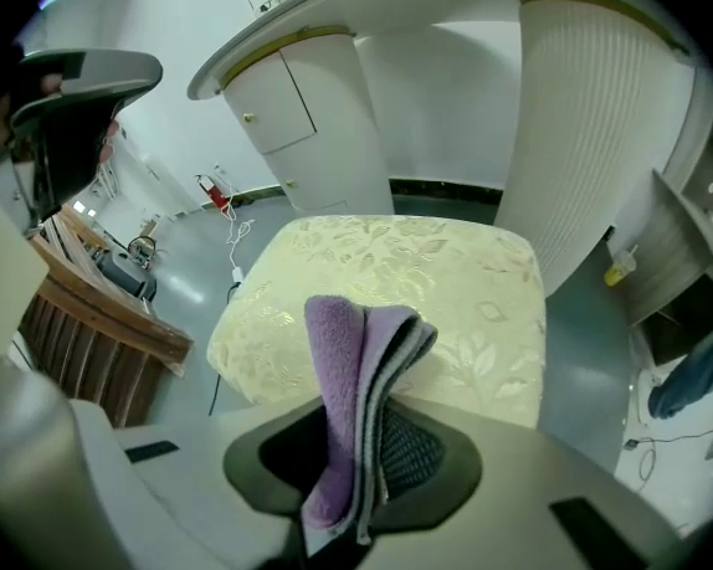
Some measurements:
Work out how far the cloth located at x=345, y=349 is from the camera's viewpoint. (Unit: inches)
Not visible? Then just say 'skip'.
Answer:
3.4
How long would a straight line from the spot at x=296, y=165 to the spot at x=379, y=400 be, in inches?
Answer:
22.9
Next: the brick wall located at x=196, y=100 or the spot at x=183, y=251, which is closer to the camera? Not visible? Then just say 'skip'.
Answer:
skip
